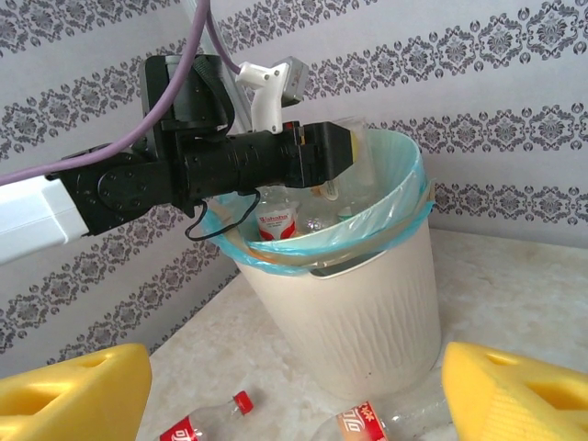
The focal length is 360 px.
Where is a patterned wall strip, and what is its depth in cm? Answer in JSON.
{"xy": [29, 310], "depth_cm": 63.1}
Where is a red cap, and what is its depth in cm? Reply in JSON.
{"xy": [242, 399], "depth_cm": 51.8}
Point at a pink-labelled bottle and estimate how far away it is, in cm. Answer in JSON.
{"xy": [215, 423], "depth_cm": 51.4}
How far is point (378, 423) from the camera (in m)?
0.405
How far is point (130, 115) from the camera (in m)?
0.720
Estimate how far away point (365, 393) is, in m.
0.475
